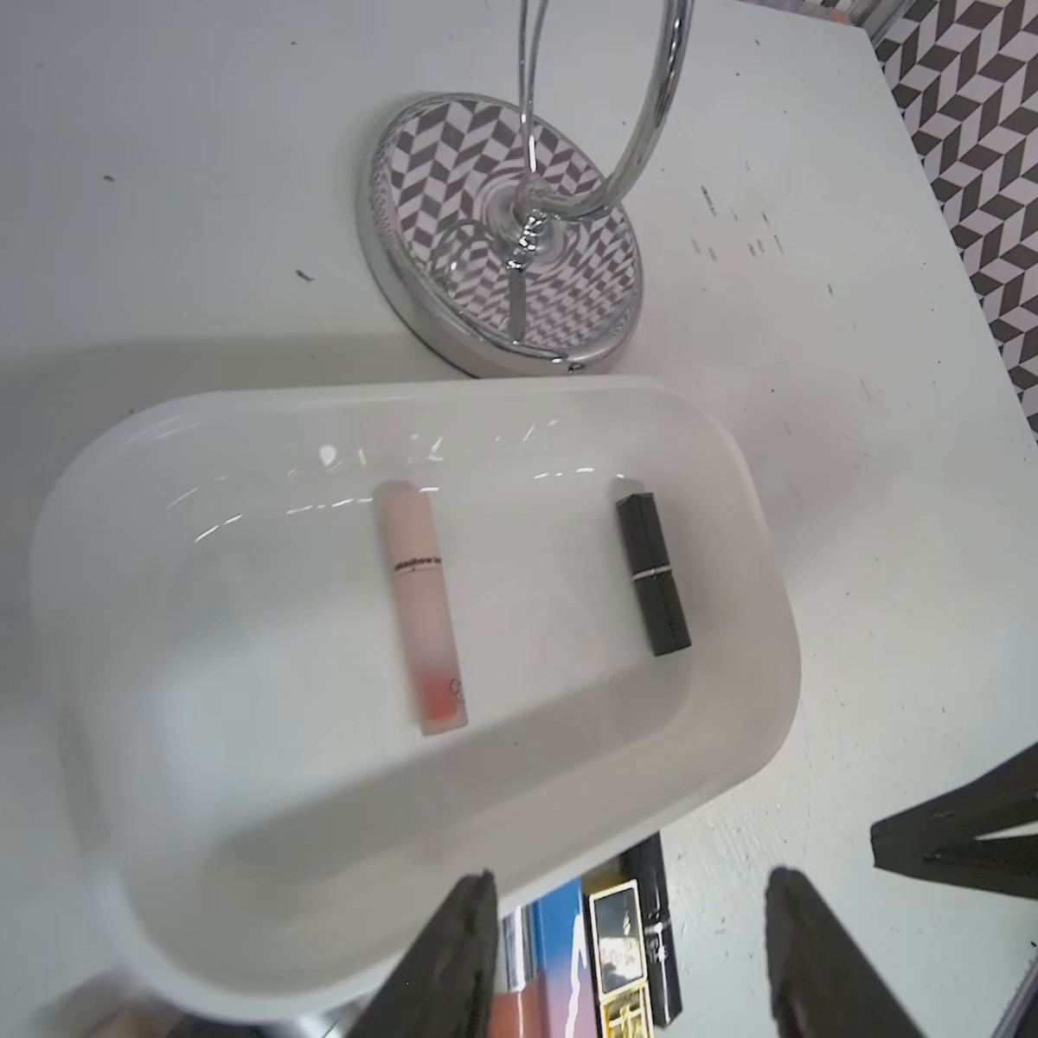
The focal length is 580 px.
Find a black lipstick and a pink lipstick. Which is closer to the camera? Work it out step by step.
Black lipstick: pixel (654, 575), depth ≈ 30.1 cm
Pink lipstick: pixel (419, 611), depth ≈ 24.0 cm
Compare the depths: 24.0 < 30.1
Closer to the camera: pink lipstick
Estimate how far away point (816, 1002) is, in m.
0.068
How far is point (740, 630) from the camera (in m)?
0.289
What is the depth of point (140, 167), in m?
0.242
